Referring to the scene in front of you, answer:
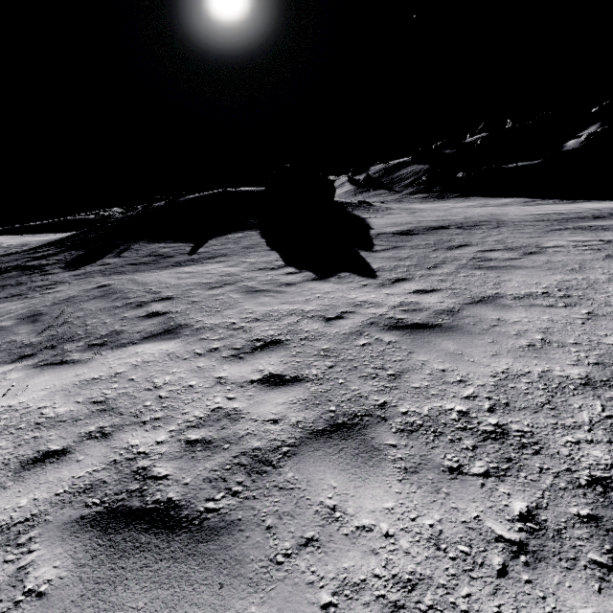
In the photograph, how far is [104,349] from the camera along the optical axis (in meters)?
5.53

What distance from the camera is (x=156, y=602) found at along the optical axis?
1764mm

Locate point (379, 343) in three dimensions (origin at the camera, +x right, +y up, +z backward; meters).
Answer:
(1.08, -0.55, -4.54)

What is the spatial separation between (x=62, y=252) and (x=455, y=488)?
23.1m

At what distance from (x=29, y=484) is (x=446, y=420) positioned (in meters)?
3.73

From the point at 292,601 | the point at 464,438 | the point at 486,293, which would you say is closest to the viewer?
the point at 292,601

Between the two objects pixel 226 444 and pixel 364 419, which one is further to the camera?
pixel 364 419

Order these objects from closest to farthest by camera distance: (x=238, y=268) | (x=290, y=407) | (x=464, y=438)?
(x=464, y=438)
(x=290, y=407)
(x=238, y=268)

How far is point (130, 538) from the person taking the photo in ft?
6.91

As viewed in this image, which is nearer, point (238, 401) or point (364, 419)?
point (364, 419)

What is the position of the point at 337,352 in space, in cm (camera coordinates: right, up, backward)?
(45, -67, -439)

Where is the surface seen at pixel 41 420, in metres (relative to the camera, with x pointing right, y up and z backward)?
(-2.92, -1.25, -3.38)

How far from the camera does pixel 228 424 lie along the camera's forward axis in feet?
10.3

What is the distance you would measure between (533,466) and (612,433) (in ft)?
2.87

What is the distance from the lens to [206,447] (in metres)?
2.85

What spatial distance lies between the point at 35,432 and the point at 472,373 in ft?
15.9

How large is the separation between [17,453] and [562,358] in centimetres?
594

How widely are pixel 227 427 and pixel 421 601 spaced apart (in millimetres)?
2050

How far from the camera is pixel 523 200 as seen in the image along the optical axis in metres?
38.5

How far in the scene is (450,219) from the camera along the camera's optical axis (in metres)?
16.1

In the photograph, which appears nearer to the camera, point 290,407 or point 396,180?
point 290,407

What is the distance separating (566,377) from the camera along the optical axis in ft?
11.0

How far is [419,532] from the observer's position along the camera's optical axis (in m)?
2.03
